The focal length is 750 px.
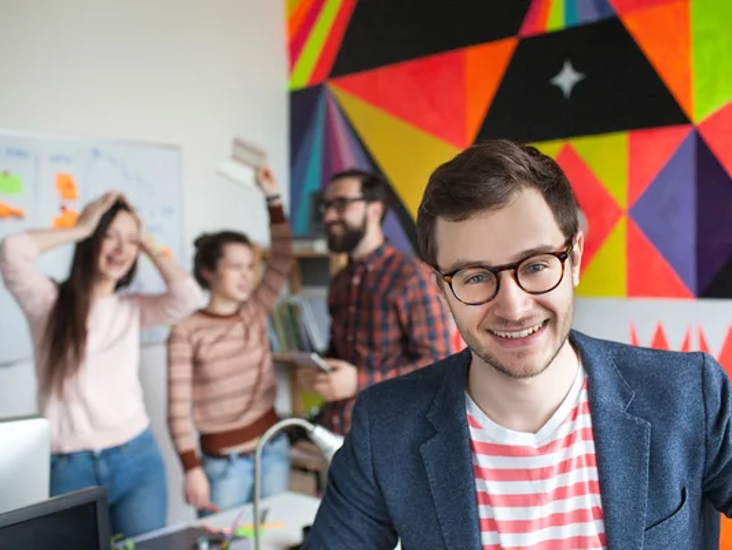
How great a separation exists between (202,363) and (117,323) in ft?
1.19

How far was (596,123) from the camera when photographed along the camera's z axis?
2889mm

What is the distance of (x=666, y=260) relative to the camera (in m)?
2.73

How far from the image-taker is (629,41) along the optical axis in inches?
110

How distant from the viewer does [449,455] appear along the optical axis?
122 cm

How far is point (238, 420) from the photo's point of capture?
9.79 feet

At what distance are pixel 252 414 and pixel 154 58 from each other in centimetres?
172

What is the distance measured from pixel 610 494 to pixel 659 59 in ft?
6.75

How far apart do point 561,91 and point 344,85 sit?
50.0 inches

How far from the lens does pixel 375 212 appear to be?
298cm

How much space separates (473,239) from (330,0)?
312 cm

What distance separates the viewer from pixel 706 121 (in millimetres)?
2616

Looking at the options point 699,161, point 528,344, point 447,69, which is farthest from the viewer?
point 447,69

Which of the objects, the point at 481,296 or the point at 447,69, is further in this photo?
the point at 447,69

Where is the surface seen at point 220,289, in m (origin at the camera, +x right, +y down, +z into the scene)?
(-0.59, 0.06, 3.05)

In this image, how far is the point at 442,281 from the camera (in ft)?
3.96

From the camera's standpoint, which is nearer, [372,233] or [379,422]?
[379,422]

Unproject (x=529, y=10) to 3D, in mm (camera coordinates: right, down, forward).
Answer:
(677, -1094, 3116)

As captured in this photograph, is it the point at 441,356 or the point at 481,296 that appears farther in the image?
the point at 441,356

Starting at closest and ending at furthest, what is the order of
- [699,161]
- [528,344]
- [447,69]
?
[528,344]
[699,161]
[447,69]

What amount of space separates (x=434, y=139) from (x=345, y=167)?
597 mm

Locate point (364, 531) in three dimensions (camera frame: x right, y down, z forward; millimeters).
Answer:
(-2, 432, 1270)

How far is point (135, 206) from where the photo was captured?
11.0ft
